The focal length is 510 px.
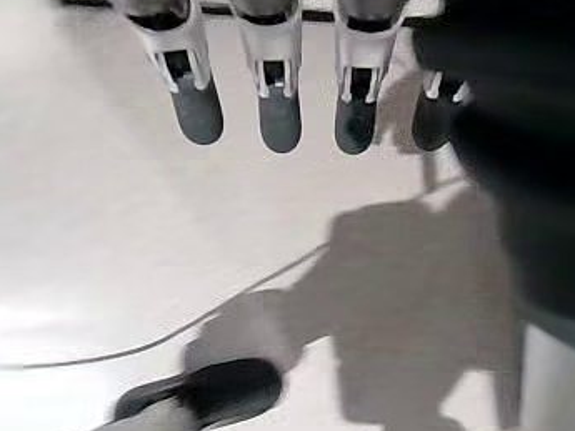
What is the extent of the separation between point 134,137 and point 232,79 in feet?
0.497

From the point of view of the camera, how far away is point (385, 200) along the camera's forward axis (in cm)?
70.2

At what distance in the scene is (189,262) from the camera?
0.641 meters

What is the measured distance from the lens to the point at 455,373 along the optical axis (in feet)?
2.164

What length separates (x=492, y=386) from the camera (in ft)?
2.175

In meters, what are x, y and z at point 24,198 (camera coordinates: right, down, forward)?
(-0.307, -0.017, 0.622)

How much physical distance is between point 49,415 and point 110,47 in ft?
1.469

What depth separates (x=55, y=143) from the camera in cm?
64.3

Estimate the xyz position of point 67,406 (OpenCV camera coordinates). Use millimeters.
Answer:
(-251, 219, 573)

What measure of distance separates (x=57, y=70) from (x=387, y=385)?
0.568m

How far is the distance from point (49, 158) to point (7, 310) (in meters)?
0.184

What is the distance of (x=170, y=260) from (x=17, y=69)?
0.287m

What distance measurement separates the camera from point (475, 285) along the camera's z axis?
2.269 ft

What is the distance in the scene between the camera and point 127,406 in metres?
0.585

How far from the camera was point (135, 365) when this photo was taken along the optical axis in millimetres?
599

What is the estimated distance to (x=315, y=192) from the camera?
2.271 ft

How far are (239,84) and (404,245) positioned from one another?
309mm

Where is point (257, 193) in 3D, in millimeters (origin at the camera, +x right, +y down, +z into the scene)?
(-39, -28, 679)
